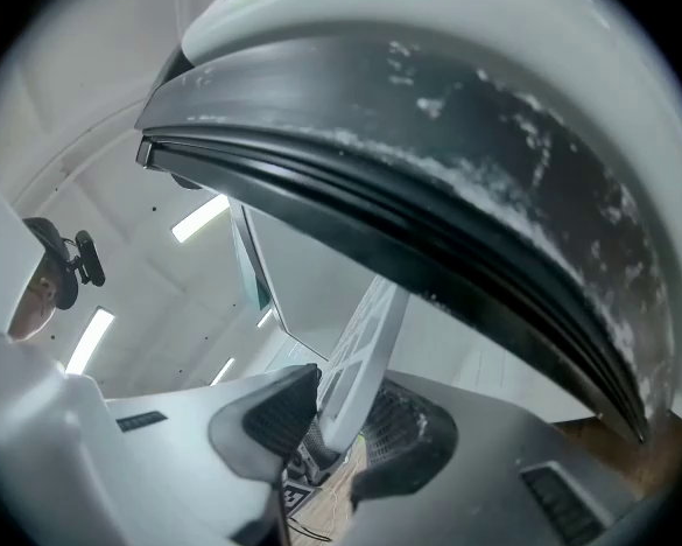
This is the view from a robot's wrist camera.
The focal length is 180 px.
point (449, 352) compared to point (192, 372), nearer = point (449, 352)
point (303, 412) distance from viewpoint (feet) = 0.2
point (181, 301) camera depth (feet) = 7.1
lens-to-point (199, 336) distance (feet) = 8.9
